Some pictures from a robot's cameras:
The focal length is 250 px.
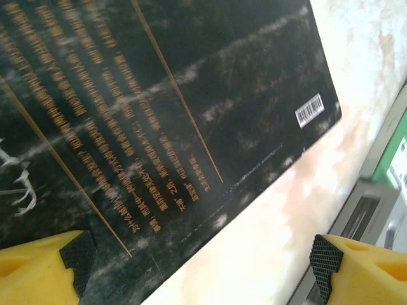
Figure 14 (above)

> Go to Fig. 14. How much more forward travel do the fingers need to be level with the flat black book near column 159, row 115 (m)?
0.031 m
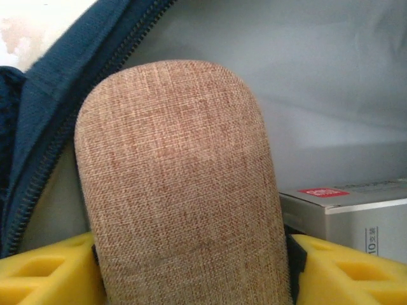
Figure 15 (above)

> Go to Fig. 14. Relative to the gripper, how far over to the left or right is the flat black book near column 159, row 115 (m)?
left by 0.018 m
